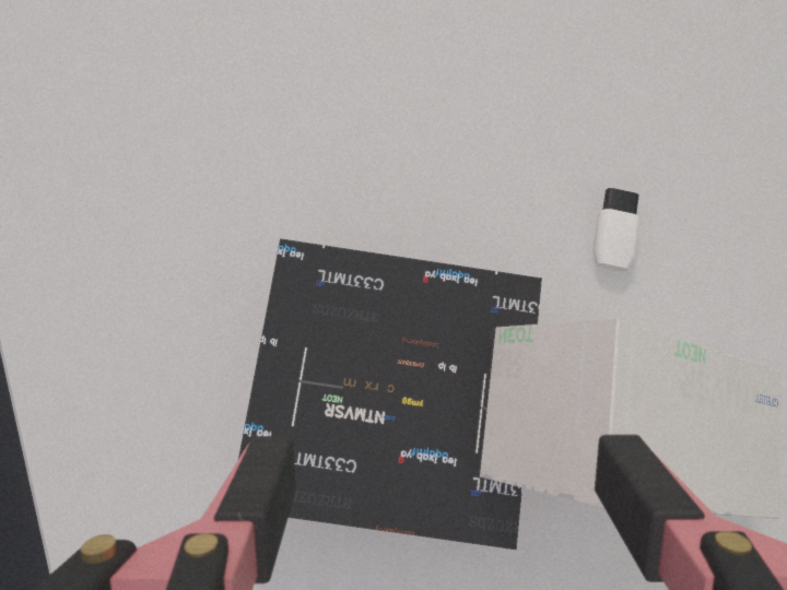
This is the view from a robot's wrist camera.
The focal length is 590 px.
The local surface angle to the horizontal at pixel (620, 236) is 0 deg.
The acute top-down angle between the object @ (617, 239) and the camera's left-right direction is 78 deg.
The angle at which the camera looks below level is 78 deg.
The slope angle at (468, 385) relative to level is 0 deg.
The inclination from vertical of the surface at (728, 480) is 60 deg.
